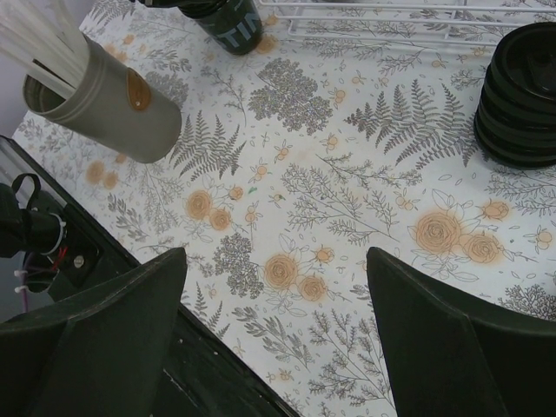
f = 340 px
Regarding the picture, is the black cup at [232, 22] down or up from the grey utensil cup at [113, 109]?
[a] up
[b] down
a
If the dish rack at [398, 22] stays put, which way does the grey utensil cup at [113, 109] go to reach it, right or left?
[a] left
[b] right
b
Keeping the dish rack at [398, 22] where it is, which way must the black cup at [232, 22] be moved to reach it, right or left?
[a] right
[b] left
a
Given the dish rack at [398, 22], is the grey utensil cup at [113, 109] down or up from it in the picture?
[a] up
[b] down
b
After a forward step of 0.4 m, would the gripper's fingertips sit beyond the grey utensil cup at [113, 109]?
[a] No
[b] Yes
b
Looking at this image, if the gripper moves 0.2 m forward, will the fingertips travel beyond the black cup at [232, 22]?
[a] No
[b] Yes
a
